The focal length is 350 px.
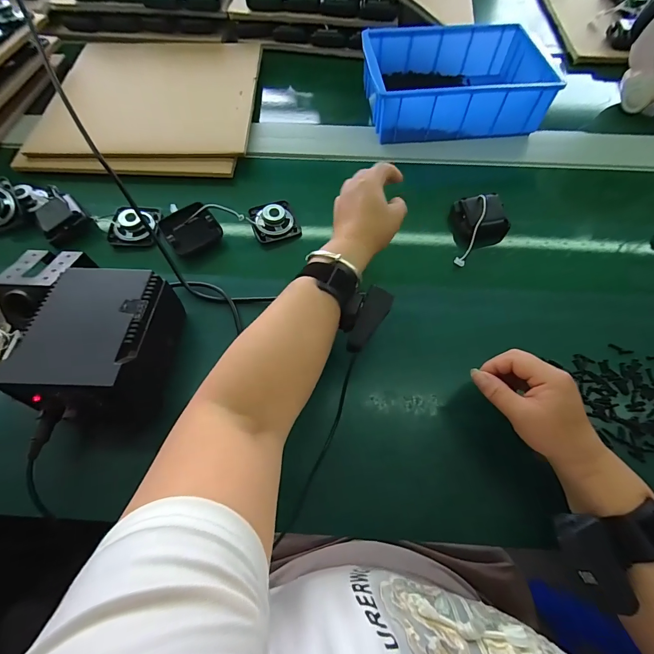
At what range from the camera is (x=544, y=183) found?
897mm

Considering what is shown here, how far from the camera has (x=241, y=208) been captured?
572 mm

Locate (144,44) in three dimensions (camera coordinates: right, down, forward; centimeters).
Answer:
(-39.5, -61.3, 75.4)

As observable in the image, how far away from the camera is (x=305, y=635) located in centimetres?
19.2

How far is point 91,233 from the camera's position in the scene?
0.516 m

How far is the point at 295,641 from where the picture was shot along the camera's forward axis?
7.35 inches

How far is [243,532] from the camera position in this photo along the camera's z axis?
0.182m

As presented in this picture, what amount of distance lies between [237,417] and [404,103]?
0.540 metres

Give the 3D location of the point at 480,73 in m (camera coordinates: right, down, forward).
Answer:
(0.305, -0.502, 0.685)

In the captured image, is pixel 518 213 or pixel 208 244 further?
pixel 518 213

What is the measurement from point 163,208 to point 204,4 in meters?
0.500

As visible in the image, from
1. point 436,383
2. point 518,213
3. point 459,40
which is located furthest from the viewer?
point 518,213

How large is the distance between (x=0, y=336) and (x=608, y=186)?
3.767 ft

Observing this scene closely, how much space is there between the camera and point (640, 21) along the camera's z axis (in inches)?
22.90

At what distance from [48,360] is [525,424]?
440 millimetres

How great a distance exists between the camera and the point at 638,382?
1.315ft

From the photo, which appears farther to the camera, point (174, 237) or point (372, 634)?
point (174, 237)

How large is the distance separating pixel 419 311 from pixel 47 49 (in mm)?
845

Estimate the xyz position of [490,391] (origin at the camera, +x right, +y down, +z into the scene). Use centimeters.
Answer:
(15.5, 6.1, 32.7)

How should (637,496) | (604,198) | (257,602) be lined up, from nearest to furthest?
1. (257,602)
2. (637,496)
3. (604,198)

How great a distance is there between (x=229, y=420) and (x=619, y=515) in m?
0.317

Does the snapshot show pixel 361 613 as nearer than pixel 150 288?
Yes

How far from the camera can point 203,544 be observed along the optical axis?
162 mm
